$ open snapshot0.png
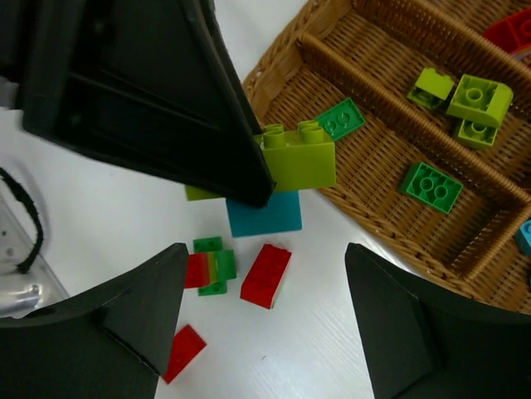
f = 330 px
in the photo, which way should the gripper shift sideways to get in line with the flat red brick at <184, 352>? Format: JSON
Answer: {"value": "left"}
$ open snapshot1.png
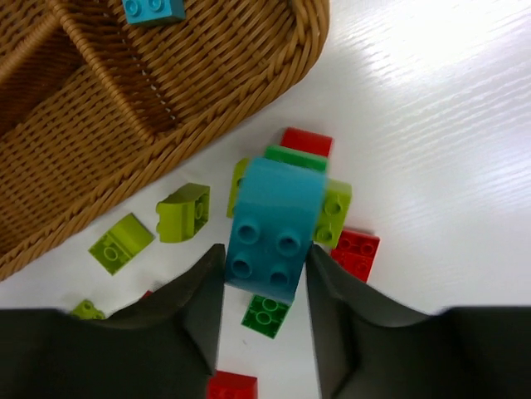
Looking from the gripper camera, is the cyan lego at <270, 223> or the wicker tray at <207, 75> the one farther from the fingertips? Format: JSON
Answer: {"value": "wicker tray"}
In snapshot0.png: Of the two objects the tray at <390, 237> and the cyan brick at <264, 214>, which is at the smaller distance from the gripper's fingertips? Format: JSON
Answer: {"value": "cyan brick"}
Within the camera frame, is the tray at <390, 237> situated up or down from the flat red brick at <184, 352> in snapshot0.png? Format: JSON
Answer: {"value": "up"}
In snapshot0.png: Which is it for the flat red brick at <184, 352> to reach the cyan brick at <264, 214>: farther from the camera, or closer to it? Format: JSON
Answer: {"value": "closer"}
